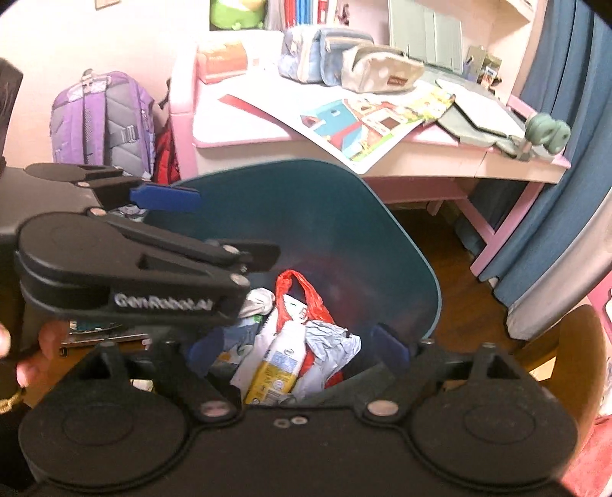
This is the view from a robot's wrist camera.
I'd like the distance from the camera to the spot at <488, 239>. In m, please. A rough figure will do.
1.07
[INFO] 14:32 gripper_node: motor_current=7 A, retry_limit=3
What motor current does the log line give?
The log line gives a motor current of 7 A.
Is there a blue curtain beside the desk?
Yes, a blue curtain hangs to the right of the desk.
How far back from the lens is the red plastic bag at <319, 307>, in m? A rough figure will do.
0.41
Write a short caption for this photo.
A black gripper reaches over a dark teal bin with some rubbish in it, near a pink and white desk.
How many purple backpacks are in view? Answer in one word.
One
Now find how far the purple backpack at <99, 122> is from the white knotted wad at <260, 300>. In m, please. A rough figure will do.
0.65
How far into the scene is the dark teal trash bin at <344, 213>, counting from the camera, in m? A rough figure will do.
0.31
